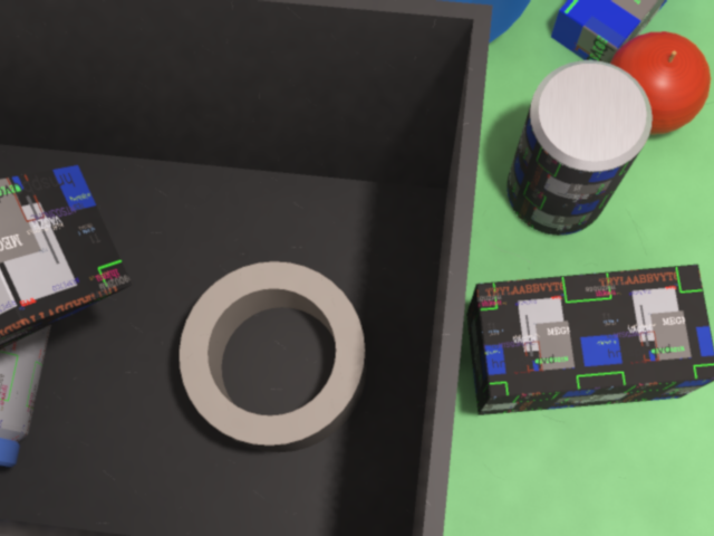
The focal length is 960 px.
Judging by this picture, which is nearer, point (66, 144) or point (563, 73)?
point (563, 73)

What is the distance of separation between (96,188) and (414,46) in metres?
0.282

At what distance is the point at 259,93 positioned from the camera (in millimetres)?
534

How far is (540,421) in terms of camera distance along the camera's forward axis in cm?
60.1

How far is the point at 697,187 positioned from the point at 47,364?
0.440 metres

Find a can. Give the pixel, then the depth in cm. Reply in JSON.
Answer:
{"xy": [577, 145], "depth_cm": 51.9}

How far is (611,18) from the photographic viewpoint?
0.634 meters

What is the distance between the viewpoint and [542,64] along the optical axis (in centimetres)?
66.7

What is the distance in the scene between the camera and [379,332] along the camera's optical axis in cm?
61.7

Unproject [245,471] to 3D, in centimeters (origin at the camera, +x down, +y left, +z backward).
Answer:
(12.6, 6.9, -59.6)

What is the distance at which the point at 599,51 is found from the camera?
0.644 metres

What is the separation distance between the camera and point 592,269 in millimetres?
626

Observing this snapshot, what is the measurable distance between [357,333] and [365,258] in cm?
7.7

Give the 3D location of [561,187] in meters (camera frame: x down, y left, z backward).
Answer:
(-0.046, -0.117, -0.549)

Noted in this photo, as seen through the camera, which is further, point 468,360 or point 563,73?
point 468,360

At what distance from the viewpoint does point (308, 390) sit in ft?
1.995

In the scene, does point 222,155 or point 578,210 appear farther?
point 222,155
